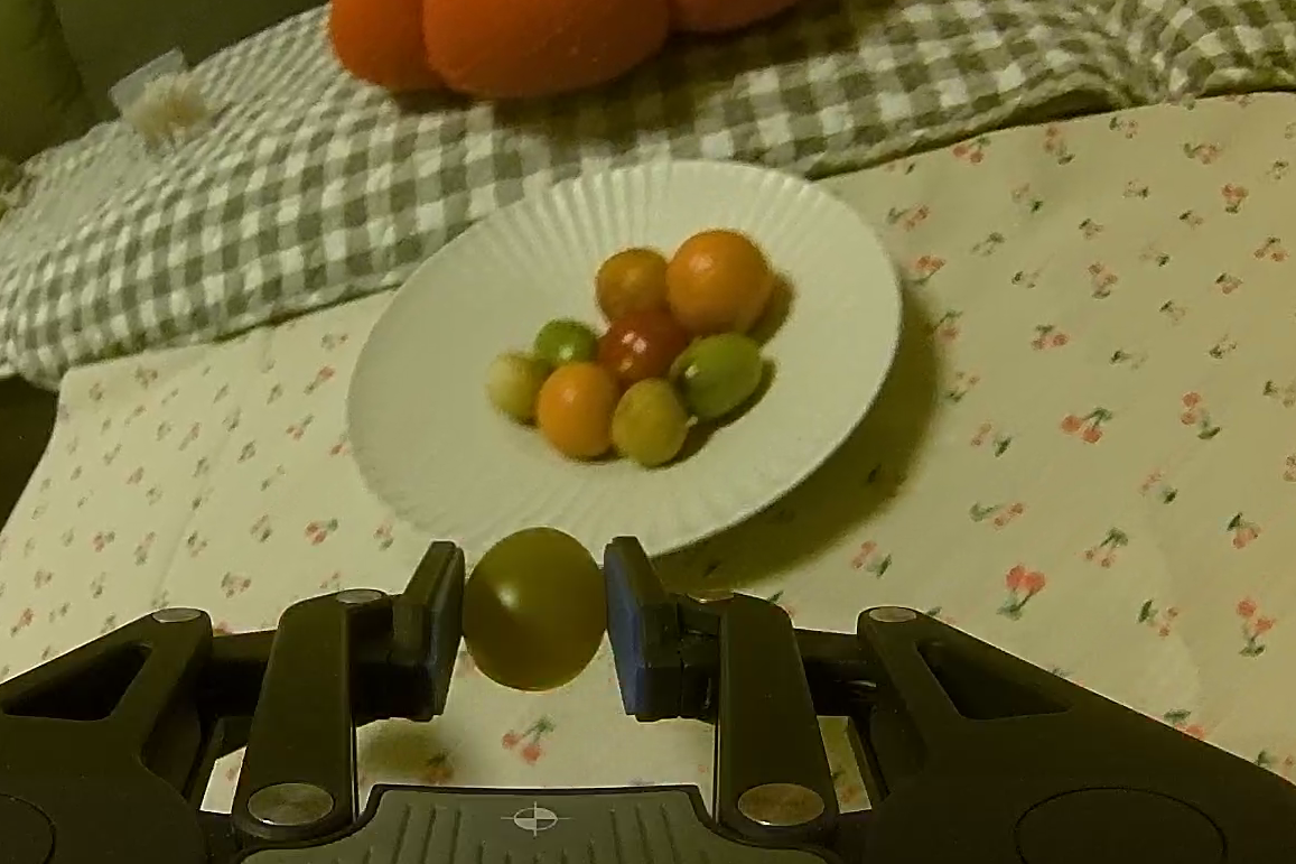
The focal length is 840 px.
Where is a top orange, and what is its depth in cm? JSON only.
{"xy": [719, 279], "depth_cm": 29.0}
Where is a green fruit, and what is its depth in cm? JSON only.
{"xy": [719, 370], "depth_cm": 27.4}
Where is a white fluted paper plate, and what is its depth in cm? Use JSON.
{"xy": [471, 476], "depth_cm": 29.3}
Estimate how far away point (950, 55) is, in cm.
35.7
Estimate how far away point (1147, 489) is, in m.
0.206
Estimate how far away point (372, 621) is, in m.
0.101
